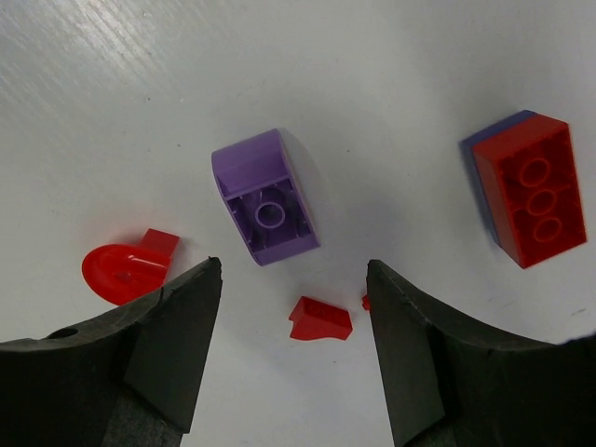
the red chip, width
In m, please. -> Approx. 0.02 m
how big is the red brick lengthwise
In m, please. -> Approx. 0.07 m
Estimate, in the real 3D scene, the distance from the round red lego at (126, 268) to the purple lego at (265, 200). In m, please. -> Approx. 0.08 m
length the red chip please
In m, please. -> Approx. 0.04 m
